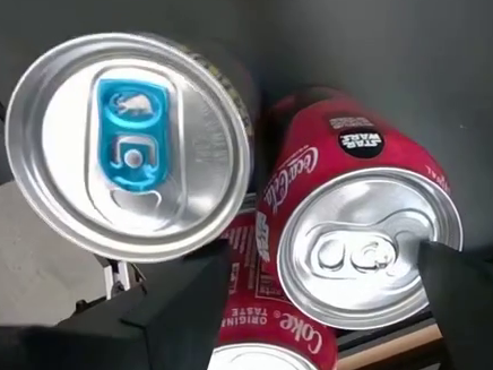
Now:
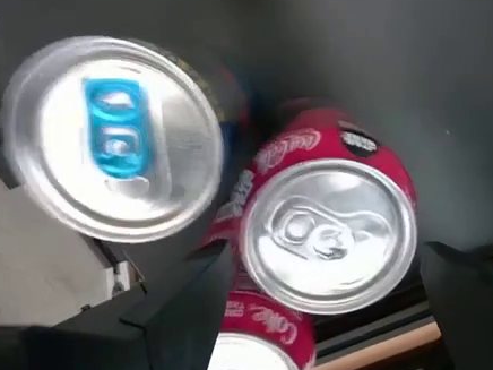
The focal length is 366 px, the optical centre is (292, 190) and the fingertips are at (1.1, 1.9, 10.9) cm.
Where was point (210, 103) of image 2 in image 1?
[240, 115]
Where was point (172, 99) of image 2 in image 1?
[195, 105]
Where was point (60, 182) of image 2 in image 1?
[62, 193]
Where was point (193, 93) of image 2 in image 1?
[220, 98]
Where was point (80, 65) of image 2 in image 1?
[93, 63]
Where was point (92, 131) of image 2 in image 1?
[103, 139]
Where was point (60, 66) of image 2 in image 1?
[69, 64]
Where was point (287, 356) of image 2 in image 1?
[313, 366]
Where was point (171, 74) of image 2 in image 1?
[195, 77]
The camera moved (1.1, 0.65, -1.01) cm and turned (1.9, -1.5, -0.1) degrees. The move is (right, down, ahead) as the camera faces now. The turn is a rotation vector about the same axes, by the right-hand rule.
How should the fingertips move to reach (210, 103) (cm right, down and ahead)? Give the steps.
Same point in image 1: (240, 115)
Lens distortion: small
With the camera's turn undone = (240, 115) rotated by (-1.9, 1.5, 0.1) degrees = (250, 128)
Shift in x = 250 − 210 = 40 px
Pixels from centre = 250 − 292 = -42 px
Depth = (focal length × move right − pixels from centre × move ahead) / shift = (366 × 1.1 − (-42) × (-1.01)) / 40 = (402.6 − 42.42) / 40 = 360.18 / 40 = 9.0 cm
Right of the camera = (x − centre x) × depth / focal length = (210 − 292) × 9.0 / 366 = -2.0 cm
Down from the camera = (y − centre y) × depth / focal length = (103 − 190) × 9.0 / 366 = -2.1 cm
Offset = (right, down, depth) − fingertips = (-2.0, -2.1, 9.0) − (1.1, 1.9, 10.9) = (-3.1, -4.0, -1.9) cm
Between the fingers? no
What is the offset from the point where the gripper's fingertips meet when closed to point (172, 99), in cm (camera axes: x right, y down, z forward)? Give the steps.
Same point in image 1: (195, 105)
Lens distortion: small
With the camera's turn undone = (195, 105) rotated by (-1.9, 1.5, 0.1) degrees = (206, 118)
Shift in x = 206 − 172 = 34 px
Pixels from centre = 206 − 292 = -86 px
Depth = (focal length × move right − pixels from centre × move ahead) / shift = (366 × 1.1 − (-86) × (-1.01)) / 34 = (402.6 − 86.86) / 34 = 315.74 / 34 = 9.3 cm
Right of the camera = (x − centre x) × depth / focal length = (172 − 292) × 9.3 / 366 = -3.0 cm
Down from the camera = (y − centre y) × depth / focal length = (99 − 190) × 9.3 / 366 = -2.3 cm
Offset = (right, down, depth) − fingertips = (-3.0, -2.3, 9.3) − (1.1, 1.9, 10.9) = (-4.1, -4.2, -1.6) cm
Between the fingers? no
